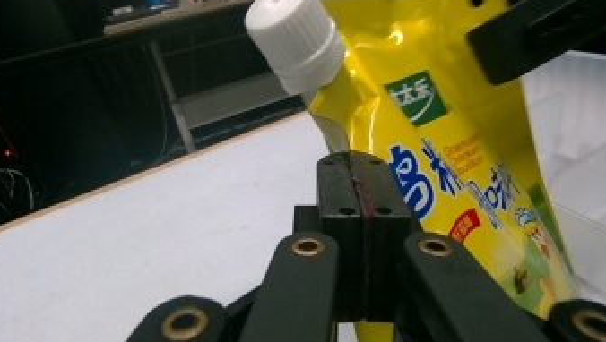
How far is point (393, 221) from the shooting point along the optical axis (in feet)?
0.250

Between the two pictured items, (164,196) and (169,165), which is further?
(169,165)

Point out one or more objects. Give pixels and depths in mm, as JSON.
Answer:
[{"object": "white cap", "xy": [293, 33], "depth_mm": 89}]

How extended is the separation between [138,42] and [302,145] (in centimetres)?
75.4

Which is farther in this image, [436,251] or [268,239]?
[268,239]

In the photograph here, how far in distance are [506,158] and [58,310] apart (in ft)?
1.078

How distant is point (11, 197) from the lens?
154.5 centimetres

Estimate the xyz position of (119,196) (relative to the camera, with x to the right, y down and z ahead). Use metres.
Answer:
(-0.207, 0.028, 0.441)

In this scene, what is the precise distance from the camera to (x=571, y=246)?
22.7 cm

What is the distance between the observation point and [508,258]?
0.391 feet

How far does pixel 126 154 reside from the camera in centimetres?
163.9

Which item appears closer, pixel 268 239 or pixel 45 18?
pixel 268 239

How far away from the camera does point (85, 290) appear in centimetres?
31.7

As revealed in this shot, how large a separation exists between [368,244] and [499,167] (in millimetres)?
100

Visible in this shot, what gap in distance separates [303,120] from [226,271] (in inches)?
10.87

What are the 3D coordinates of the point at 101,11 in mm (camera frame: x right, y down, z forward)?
(-726, -575, 1395)

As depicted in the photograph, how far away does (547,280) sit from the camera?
13.5 cm

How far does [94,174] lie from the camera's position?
1.686m
